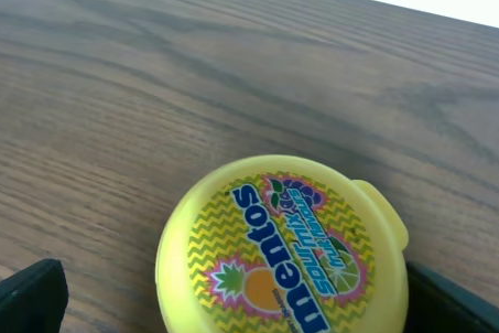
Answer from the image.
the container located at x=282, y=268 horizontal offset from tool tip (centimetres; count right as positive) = 1.3
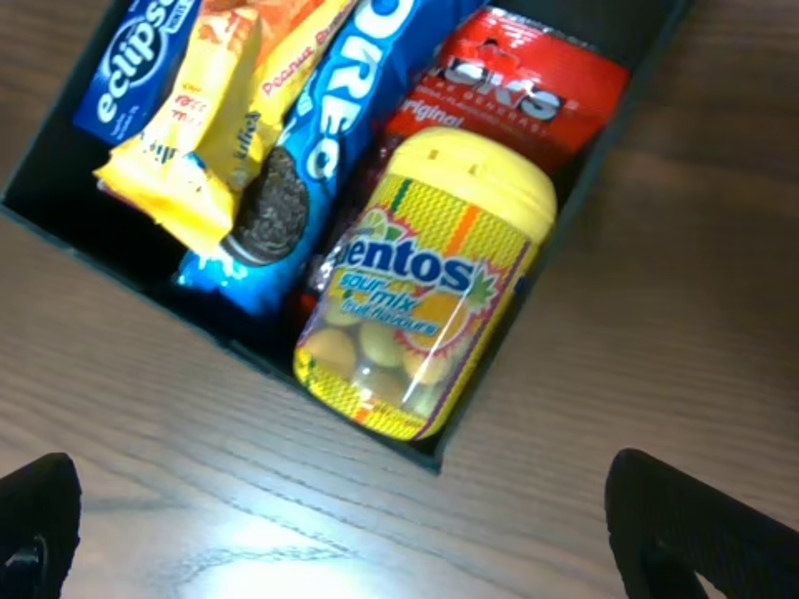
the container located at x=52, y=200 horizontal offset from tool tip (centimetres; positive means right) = -12.1
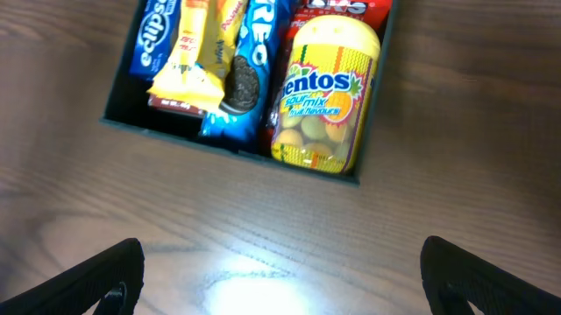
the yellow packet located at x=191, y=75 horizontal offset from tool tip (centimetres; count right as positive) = -5.9
